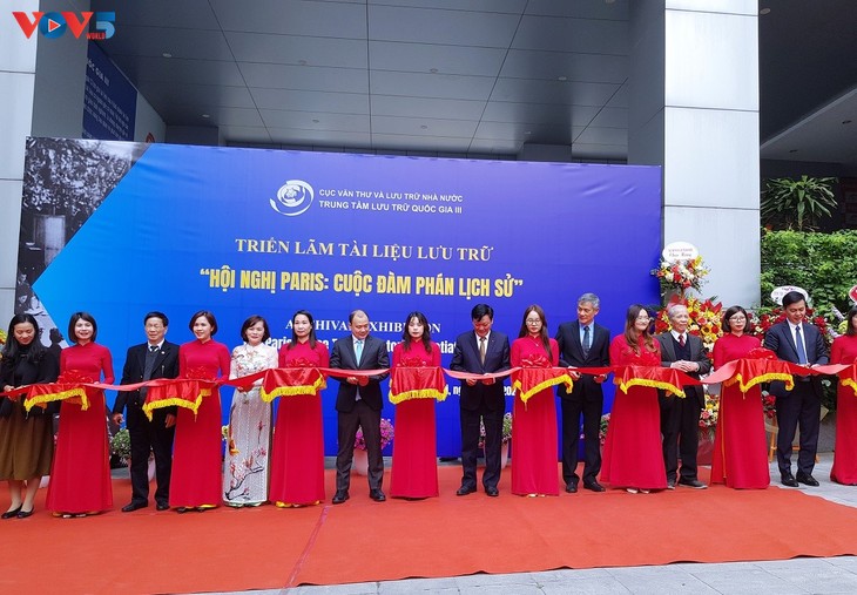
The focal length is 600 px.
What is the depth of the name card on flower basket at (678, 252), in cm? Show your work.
Opposite edges: (661, 254), (698, 251)
Real size ~ 37.7 cm
Apparent size = sqrt((698 - 661)**2 + (254 - 251)**2) = 37 px
Depth = focal length * real size / apparent size = 600 * 37.7 / 37 = 611.4 cm
